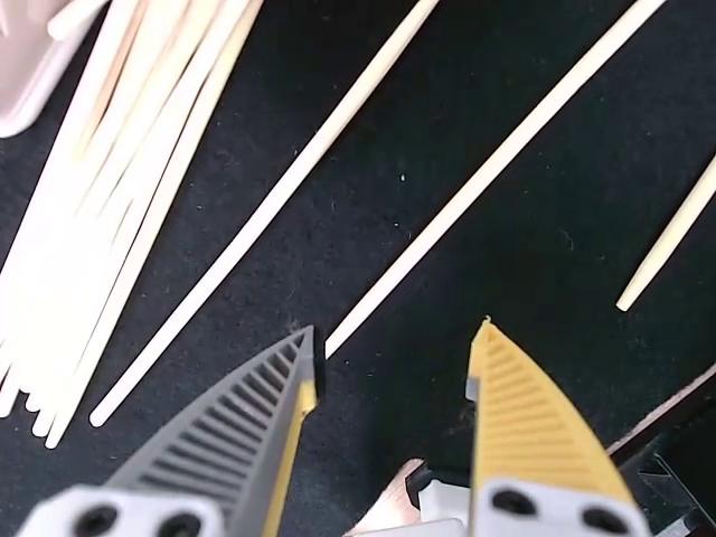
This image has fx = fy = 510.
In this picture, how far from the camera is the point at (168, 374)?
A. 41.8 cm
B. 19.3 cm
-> B
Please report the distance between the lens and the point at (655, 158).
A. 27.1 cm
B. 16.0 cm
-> B
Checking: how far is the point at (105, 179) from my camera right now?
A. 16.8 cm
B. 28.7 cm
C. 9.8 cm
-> A
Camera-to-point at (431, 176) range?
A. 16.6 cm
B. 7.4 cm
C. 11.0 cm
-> A
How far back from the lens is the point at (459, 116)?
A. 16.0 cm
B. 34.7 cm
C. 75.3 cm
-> A
